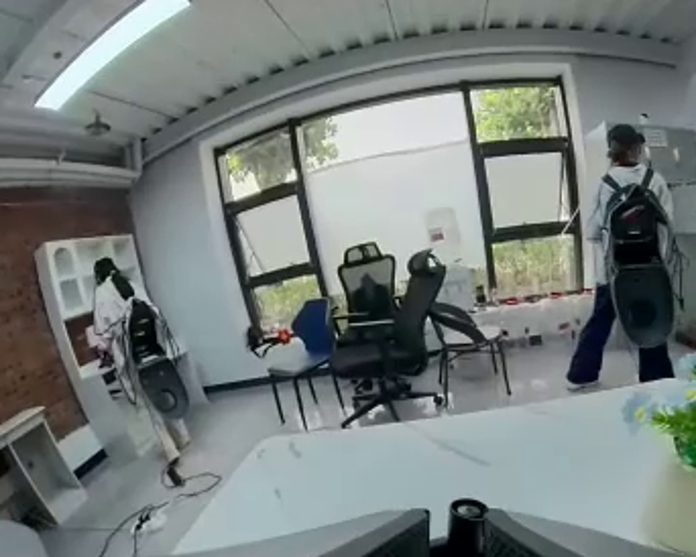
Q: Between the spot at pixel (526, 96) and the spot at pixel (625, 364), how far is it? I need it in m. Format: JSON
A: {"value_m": 2.66}
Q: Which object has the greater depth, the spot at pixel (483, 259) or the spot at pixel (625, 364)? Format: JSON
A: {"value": "spot at pixel (483, 259)"}
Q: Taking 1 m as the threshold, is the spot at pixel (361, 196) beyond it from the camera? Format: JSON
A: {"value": true}
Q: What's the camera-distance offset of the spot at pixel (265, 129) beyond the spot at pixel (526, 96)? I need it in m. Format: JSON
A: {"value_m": 0.77}
